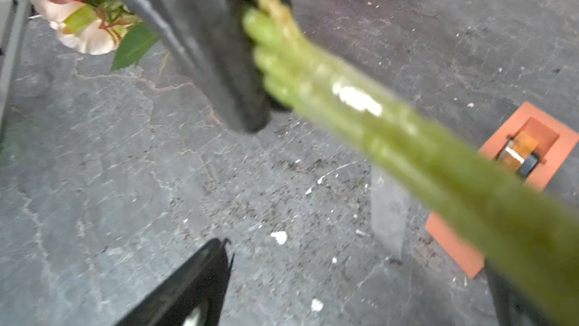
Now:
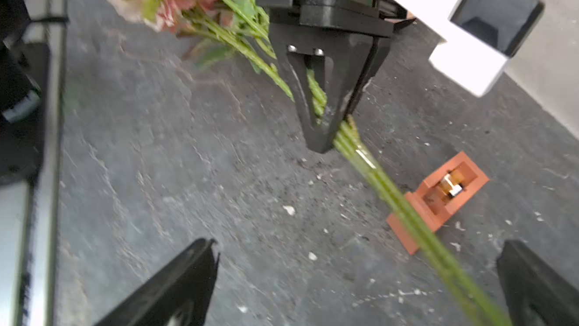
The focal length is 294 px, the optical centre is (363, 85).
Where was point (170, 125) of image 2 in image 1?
[124, 149]
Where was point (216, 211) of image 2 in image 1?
[177, 256]
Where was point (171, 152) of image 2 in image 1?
[123, 184]
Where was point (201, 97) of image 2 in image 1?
[165, 107]
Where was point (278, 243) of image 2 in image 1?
[264, 292]
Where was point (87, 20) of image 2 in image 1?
[42, 48]
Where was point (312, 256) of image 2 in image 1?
[315, 305]
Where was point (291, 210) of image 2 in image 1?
[281, 237]
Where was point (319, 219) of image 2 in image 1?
[324, 244]
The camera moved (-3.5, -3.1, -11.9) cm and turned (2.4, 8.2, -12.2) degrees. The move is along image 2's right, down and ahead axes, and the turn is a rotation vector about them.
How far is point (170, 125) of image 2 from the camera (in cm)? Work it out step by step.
In image 1: (124, 149)
Lens distortion: small
With the camera's turn undone = (124, 149) rotated by (-2.4, -8.2, 12.2) degrees = (31, 107)
Parallax in x = 31 - 170 = -139 px
Pixels from centre = 31 - 363 = -332 px
Depth = (focal length · move right - pixels from centre · move ahead) / parallax = (294 · (-3.5) - (-332) · (-11.9)) / (-139) = (-1029 - 3950.8) / (-139) = -4979.8 / (-139) = 35.8 cm
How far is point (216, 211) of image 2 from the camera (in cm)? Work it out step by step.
In image 1: (177, 256)
Lens distortion: small, but non-square pixels can throw off triangulation
Depth ≈ 30.6 cm
